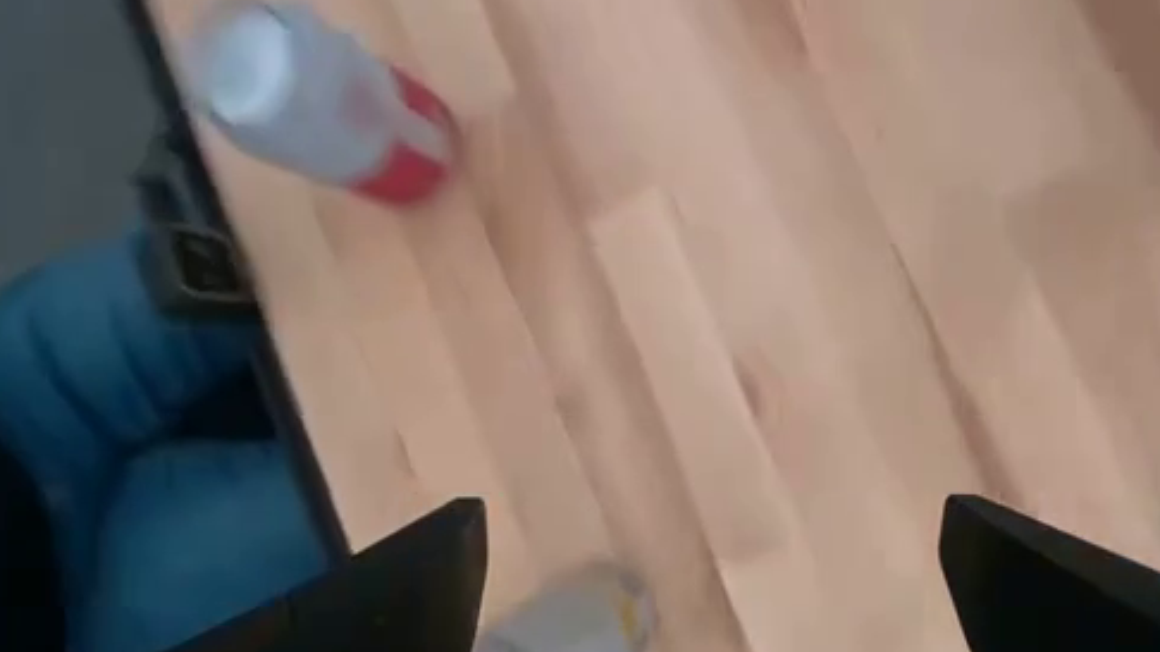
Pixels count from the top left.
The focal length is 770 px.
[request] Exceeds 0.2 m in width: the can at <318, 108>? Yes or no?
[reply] No
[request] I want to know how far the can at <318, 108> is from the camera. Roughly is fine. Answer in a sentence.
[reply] It's 0.32 m away.
